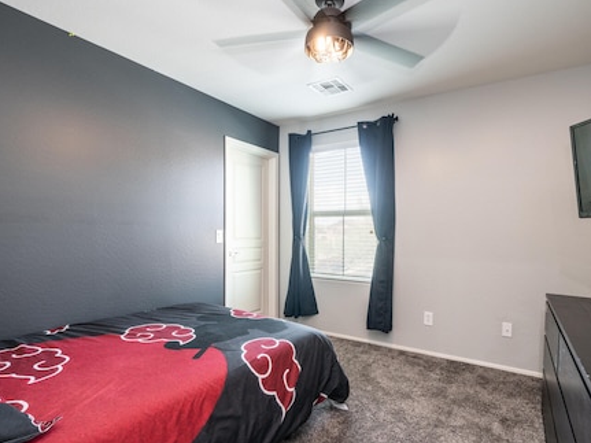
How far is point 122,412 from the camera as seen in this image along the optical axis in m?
1.13

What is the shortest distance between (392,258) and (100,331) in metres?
2.38

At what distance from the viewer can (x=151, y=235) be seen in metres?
2.61

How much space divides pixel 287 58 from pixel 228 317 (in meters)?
1.91

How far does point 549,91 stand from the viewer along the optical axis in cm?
223

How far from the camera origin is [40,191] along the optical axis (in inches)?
80.8

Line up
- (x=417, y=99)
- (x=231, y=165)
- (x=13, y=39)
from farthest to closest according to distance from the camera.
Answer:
1. (x=231, y=165)
2. (x=417, y=99)
3. (x=13, y=39)

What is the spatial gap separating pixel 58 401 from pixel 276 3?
2.07 meters

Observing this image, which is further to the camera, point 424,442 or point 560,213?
point 560,213

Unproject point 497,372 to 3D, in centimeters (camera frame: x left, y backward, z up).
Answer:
(-170, -234, -127)

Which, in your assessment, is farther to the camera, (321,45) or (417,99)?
(417,99)

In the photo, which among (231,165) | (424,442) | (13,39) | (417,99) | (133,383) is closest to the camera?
(133,383)

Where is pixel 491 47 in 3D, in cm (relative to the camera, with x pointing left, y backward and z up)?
(-135, -197, 119)

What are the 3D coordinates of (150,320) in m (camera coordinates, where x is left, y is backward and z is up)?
(0.98, -2.19, -0.69)

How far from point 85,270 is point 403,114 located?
9.65 feet

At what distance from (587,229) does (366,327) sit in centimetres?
205

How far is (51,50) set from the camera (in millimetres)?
2118

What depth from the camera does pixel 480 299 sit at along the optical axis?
249 centimetres

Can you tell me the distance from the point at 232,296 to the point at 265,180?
4.73ft

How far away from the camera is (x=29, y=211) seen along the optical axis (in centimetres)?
201

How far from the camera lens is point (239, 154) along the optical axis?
139 inches

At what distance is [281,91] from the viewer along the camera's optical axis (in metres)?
2.85

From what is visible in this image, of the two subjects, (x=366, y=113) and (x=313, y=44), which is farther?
(x=366, y=113)
